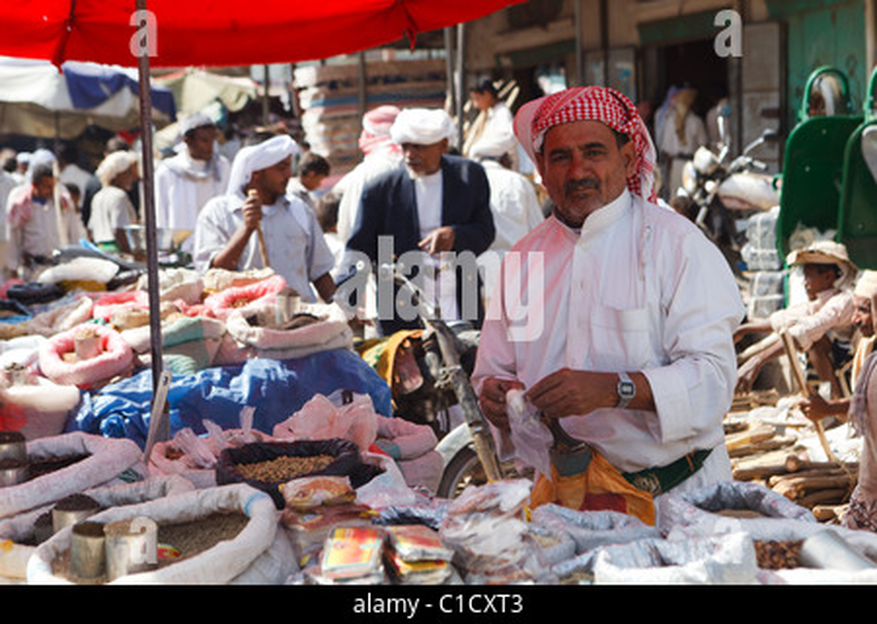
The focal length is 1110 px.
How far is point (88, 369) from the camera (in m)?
3.883
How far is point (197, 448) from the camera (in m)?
2.568
